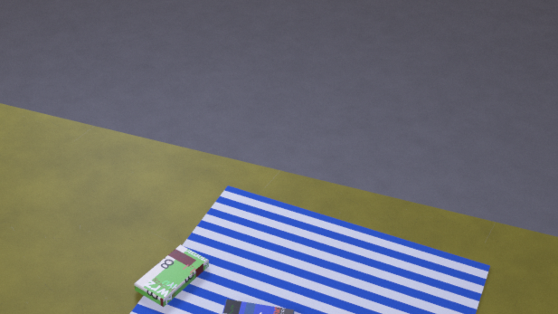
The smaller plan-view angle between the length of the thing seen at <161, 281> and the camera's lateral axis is 56 degrees.
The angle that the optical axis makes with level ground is 36 degrees.
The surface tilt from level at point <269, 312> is 0 degrees.
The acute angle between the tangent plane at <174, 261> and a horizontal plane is 0 degrees.
